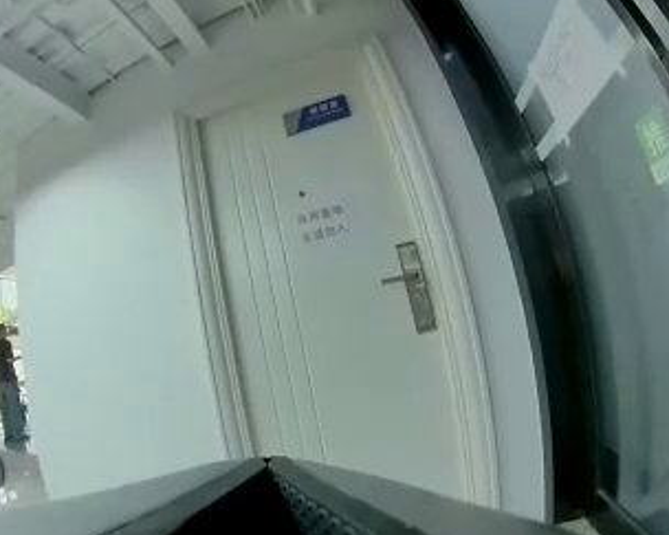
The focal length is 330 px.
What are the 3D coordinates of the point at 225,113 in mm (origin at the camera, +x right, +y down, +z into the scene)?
(-497, -753, 1482)

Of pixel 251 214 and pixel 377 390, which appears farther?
pixel 251 214

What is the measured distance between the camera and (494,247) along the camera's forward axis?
46.37 inches

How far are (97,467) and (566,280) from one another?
7.342ft

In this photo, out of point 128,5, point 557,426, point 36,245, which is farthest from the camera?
point 36,245

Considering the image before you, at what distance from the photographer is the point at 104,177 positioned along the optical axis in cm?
151.9

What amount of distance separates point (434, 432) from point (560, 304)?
0.618 metres

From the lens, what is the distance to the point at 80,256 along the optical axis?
1.475m

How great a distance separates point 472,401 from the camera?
1.101m

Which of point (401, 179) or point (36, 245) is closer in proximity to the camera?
point (401, 179)

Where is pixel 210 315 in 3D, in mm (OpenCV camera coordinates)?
(-510, 198, 1298)

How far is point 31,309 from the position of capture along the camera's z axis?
1504 mm

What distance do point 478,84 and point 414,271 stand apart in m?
0.761

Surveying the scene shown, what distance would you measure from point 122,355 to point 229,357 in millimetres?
588

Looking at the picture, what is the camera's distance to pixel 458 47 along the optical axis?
122.7cm

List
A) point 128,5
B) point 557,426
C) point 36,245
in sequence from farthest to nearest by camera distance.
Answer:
point 36,245, point 128,5, point 557,426

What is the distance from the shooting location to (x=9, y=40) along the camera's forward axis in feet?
3.461

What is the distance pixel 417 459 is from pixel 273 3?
2.210 m

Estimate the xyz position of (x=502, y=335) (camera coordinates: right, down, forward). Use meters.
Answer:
(0.594, 0.227, 1.128)

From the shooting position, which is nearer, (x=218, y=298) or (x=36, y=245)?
(x=218, y=298)

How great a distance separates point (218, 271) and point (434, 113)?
3.569 feet

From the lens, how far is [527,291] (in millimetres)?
1084

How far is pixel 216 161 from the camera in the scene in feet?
4.762
